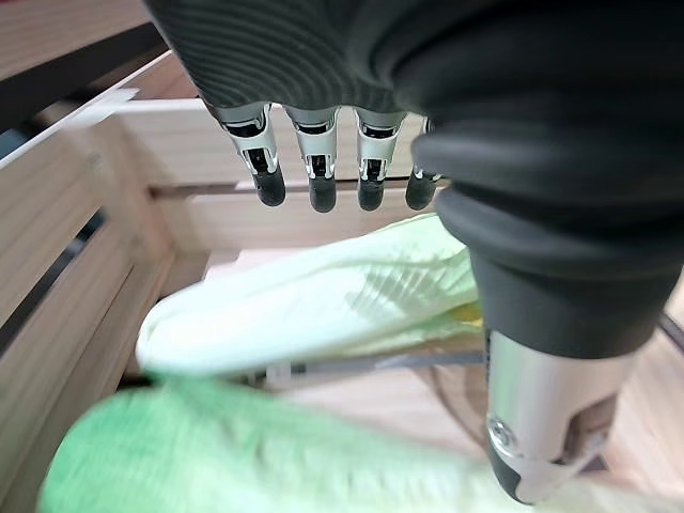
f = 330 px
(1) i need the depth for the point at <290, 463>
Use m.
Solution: About 0.218 meters.
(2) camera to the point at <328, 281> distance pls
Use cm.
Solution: Roughly 23.2 centimeters.
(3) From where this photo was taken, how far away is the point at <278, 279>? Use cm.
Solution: Maybe 23.9 centimeters.
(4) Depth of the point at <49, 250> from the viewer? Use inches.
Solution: It's roughly 9.5 inches from the lens.
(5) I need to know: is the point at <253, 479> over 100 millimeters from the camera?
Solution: yes
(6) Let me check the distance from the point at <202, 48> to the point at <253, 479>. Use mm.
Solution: My estimate is 226 millimeters.
